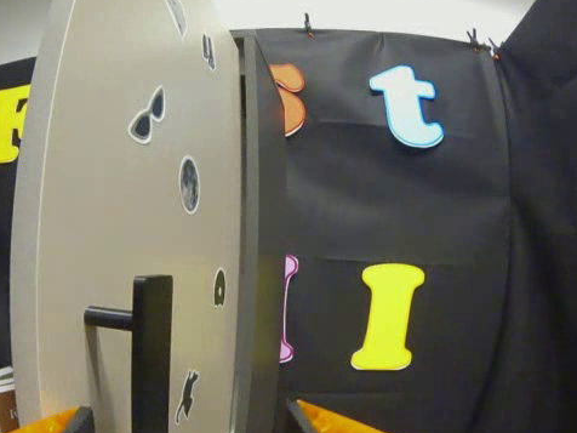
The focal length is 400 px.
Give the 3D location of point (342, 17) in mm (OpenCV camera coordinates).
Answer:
(200, -661, 1016)

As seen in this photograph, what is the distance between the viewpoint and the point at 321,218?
897mm

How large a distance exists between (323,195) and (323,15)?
62.7cm

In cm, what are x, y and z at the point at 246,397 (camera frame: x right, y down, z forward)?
(-3.8, 23.8, 40.8)

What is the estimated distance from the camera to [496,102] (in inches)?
36.06

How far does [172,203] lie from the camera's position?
0.22 meters

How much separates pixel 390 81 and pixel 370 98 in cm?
8.6

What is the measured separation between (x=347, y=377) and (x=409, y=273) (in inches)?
12.35

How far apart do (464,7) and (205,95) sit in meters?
1.18

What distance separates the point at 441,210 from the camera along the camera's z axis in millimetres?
895

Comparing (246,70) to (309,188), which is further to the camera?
(309,188)

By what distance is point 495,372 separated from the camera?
0.82 meters

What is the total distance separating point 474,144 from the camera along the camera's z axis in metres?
0.91

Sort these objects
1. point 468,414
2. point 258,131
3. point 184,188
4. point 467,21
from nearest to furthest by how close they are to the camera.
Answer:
point 184,188 < point 258,131 < point 468,414 < point 467,21

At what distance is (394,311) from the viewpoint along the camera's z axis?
87.7 centimetres

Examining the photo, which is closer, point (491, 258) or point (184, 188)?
point (184, 188)

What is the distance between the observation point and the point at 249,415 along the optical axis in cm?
41.4

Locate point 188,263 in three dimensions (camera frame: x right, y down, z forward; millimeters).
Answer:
(-67, 36, 253)

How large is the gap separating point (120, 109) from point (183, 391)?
0.21 metres

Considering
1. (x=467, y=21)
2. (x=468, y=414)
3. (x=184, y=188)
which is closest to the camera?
(x=184, y=188)

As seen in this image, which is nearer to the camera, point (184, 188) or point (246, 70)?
point (184, 188)

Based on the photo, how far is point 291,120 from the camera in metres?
0.92

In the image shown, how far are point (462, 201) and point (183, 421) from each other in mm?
854
